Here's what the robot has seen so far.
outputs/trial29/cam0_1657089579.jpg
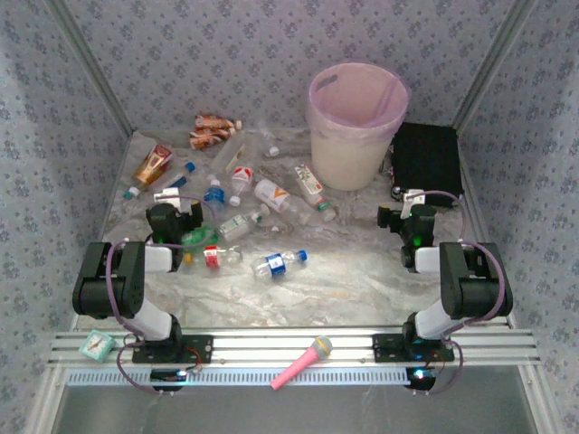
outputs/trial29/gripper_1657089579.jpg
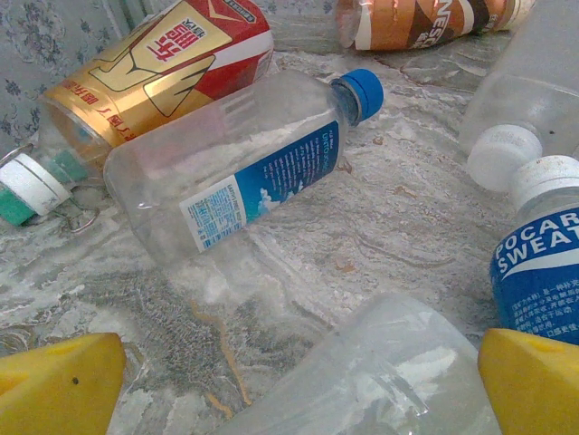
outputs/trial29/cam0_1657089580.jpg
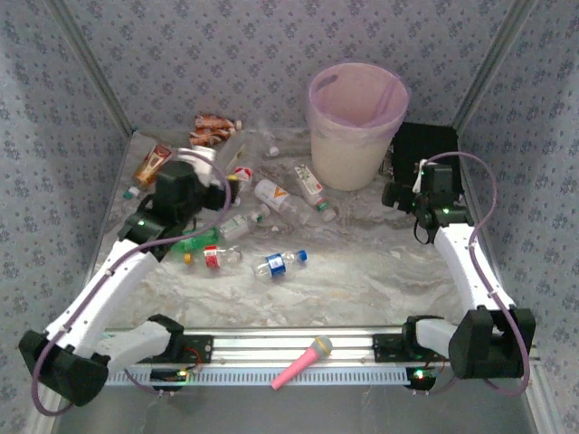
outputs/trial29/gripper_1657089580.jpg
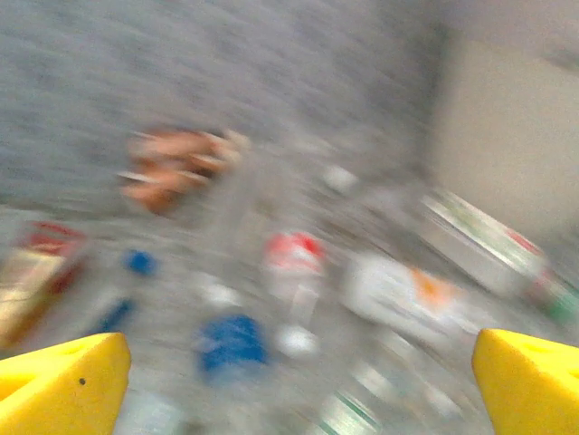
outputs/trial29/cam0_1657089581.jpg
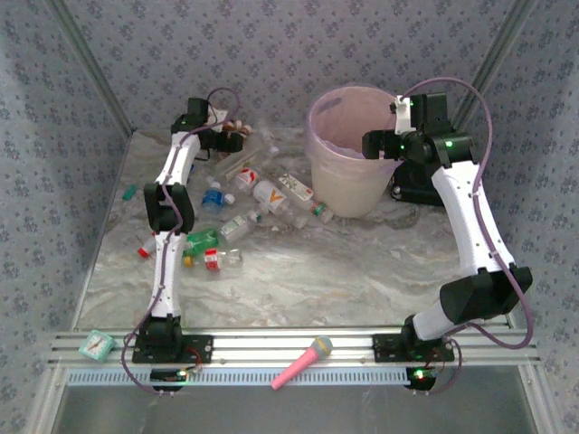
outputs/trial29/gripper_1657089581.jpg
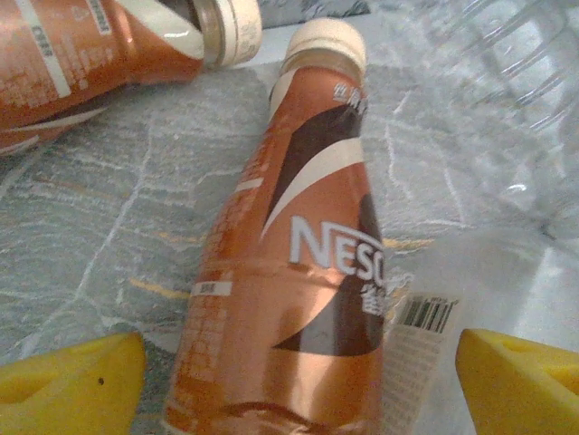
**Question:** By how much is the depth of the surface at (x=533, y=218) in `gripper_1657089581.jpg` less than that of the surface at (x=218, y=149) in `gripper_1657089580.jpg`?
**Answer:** 36.2cm.

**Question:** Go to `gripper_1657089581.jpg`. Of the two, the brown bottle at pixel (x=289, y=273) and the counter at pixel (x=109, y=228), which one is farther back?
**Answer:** The counter.

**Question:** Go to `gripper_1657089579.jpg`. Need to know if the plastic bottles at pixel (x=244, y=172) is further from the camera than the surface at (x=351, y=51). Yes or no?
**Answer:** No.

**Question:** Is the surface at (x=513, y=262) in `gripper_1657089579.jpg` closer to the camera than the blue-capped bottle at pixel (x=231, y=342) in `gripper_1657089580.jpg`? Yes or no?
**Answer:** Yes.

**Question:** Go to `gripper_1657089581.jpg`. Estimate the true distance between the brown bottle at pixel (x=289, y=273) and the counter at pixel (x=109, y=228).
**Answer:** ~8.7cm.

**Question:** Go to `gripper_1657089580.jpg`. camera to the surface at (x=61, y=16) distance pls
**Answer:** ~39.9cm.

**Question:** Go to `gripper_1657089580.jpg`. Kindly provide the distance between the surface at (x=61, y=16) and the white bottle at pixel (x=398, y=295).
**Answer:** ~47.7cm.

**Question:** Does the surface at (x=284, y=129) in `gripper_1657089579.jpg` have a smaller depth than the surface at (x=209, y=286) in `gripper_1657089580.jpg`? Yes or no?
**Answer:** Yes.

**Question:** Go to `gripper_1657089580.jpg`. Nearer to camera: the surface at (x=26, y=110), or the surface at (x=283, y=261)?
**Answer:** The surface at (x=283, y=261).

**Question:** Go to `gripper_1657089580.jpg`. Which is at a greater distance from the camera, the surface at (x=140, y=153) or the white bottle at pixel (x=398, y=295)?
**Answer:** The surface at (x=140, y=153).

